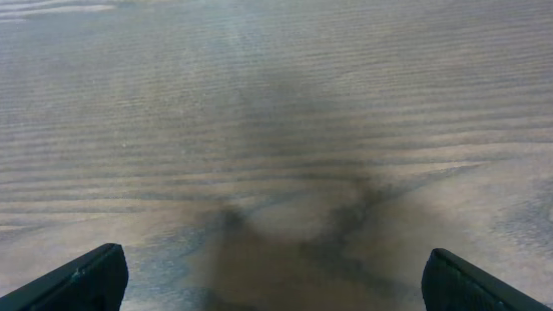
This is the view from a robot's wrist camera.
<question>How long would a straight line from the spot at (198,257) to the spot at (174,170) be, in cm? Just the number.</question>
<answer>5</answer>
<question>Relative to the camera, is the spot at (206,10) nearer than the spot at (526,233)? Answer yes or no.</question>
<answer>no</answer>
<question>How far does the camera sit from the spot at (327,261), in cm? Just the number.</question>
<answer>17</answer>
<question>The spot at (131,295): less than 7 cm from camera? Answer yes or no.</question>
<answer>no</answer>
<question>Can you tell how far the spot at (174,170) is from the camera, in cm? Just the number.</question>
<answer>20</answer>
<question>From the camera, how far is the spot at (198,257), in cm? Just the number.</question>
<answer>17</answer>
